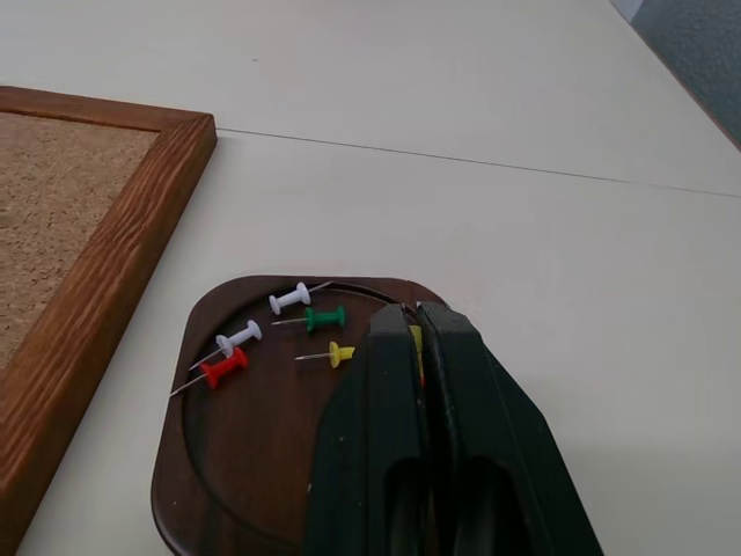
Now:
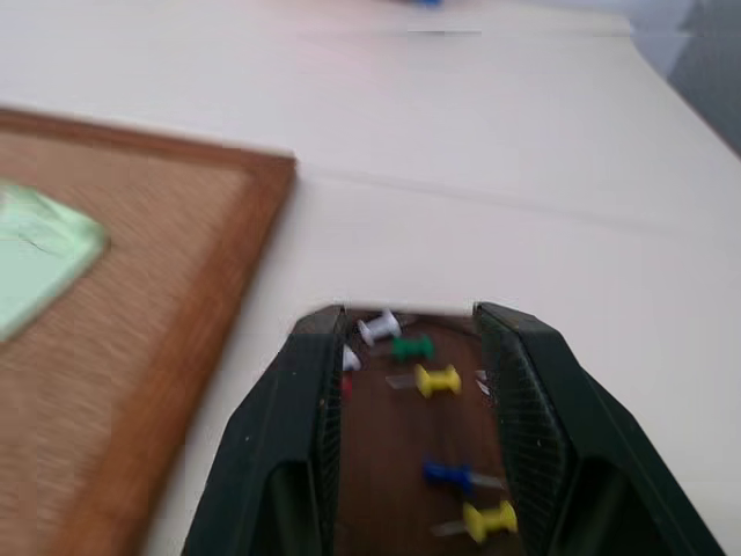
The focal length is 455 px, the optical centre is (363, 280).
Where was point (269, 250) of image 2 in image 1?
[178, 218]
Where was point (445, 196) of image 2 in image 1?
[379, 151]
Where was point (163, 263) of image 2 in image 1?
[50, 237]
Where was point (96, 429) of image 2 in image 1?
out of view
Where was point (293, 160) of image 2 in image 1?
[209, 116]
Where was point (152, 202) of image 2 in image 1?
[43, 169]
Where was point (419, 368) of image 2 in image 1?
[330, 339]
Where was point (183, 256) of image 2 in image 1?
[73, 228]
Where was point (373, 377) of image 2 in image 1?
[277, 350]
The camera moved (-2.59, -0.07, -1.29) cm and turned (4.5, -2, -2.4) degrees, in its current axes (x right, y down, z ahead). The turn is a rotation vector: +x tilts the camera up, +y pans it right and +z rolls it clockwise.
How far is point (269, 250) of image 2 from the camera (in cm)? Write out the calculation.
In image 1: (178, 218)
Lens distortion: small
With the camera's turn undone = (178, 218) rotated by (-4.5, 2, 2.4) degrees = (200, 247)
Parallax in x = 200 - 269 = -69 px
Pixels from centre = 200 - 363 = -163 px
Depth = (focal length * move right - pixels from centre * move ahead) / parallax = (455 * (-2.59) - (-163) * (-1.29)) / (-69) = (-1178.45 - 210.27) / (-69) = -1388.72 / (-69) = 20.1 cm
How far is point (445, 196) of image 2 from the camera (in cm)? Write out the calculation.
In image 1: (379, 151)
Lens distortion: small
With the camera's turn undone = (379, 151) rotated by (-4.5, 2, 2.4) degrees = (399, 190)
Parallax in x = 399 - 445 = -46 px
Pixels from centre = 399 - 363 = 36 px
Depth = (focal length * move right - pixels from centre * move ahead) / parallax = (455 * (-2.59) - 36 * (-1.29)) / (-46) = (-1178.45 - (-46.44)) / (-46) = -1132.01 / (-46) = 24.6 cm
